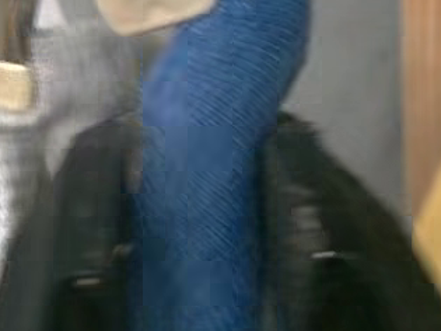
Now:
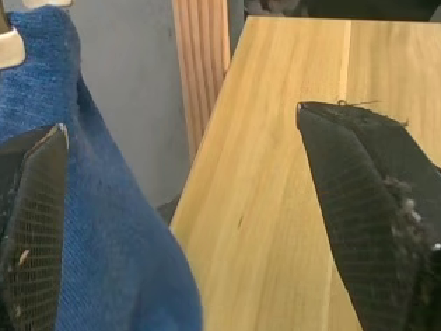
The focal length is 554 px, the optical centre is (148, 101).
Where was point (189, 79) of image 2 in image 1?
[416, 108]
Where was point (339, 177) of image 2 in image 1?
on the gripper
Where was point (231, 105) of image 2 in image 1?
out of view
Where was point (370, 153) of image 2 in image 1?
on the gripper
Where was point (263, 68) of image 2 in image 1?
out of view
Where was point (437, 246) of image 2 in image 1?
on the gripper
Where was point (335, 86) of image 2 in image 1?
out of view
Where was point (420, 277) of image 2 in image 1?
on the gripper
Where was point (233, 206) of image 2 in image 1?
out of view
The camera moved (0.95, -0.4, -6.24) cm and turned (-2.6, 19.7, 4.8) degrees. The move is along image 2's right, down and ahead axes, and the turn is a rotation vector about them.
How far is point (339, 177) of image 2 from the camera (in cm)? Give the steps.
Match in image 1: it moves with the camera, so can't triangulate
Depth ~ 8.8 cm
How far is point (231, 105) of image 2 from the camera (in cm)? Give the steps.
Match in image 1: out of view, so can't triangulate
Depth ~ 44.6 cm
